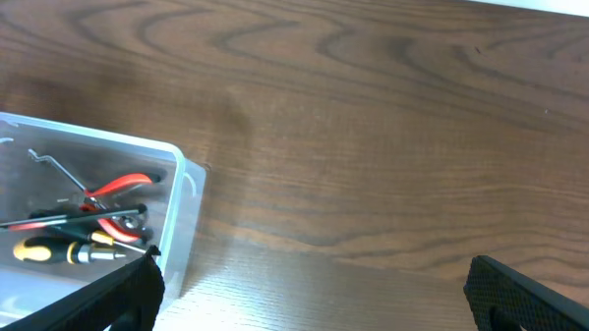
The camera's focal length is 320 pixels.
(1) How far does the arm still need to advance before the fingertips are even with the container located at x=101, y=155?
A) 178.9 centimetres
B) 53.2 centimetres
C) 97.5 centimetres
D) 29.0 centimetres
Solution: D
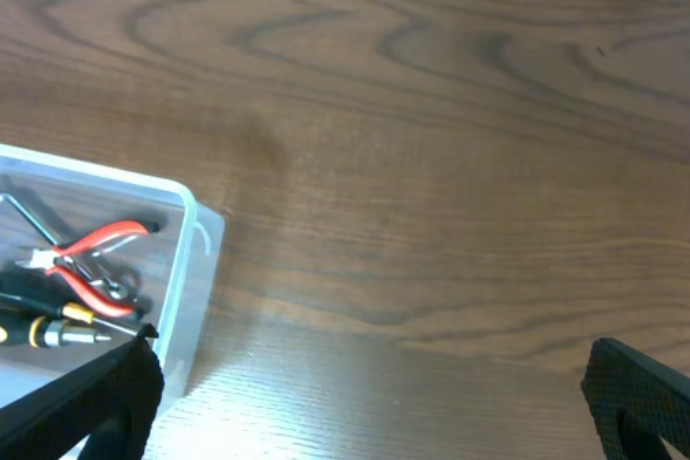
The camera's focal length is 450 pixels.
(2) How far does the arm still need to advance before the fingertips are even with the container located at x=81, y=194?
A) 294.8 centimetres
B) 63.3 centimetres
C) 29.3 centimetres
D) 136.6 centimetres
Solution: C
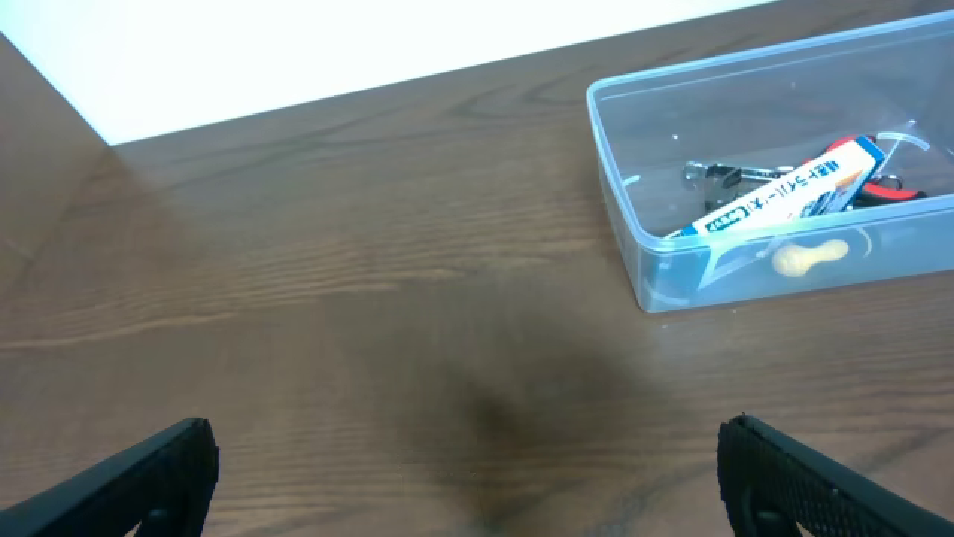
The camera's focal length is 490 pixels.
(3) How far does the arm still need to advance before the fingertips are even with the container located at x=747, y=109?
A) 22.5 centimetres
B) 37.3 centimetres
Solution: B
